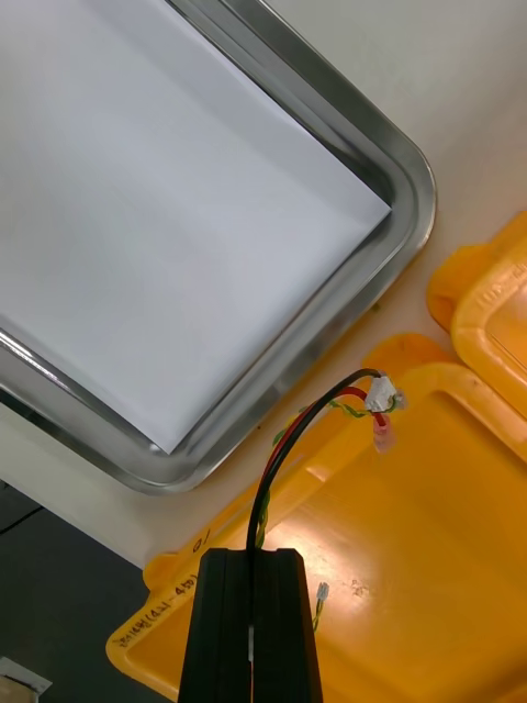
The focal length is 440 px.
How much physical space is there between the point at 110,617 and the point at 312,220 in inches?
38.48

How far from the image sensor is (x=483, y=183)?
0.230 metres

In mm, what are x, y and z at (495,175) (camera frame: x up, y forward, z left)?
(93, 228, -128)

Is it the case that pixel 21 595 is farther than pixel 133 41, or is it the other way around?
pixel 21 595

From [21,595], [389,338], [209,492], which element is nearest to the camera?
[389,338]

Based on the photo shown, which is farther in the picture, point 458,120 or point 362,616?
point 362,616

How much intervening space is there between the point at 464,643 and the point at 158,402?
1.053 ft

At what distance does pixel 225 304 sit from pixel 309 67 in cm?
12.8

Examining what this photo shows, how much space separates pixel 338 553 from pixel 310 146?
0.282m

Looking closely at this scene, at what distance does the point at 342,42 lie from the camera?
8.30 inches

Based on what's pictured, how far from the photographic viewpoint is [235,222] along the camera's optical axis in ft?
0.798

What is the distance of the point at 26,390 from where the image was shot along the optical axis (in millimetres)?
272

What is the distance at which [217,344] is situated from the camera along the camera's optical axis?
272mm

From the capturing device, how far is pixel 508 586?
0.327 metres

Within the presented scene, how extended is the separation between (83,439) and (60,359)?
5.5 centimetres

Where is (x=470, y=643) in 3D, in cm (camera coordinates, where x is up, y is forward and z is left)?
(-24.1, 35.3, -17.8)

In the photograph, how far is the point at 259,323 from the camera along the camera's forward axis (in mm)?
264

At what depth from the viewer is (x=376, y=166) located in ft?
0.709

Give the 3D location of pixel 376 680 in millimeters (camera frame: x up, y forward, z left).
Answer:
(-291, 378, -108)

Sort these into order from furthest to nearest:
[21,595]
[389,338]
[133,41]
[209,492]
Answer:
[21,595] > [209,492] > [389,338] > [133,41]

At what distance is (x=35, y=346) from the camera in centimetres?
28.4

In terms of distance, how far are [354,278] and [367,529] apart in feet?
0.629
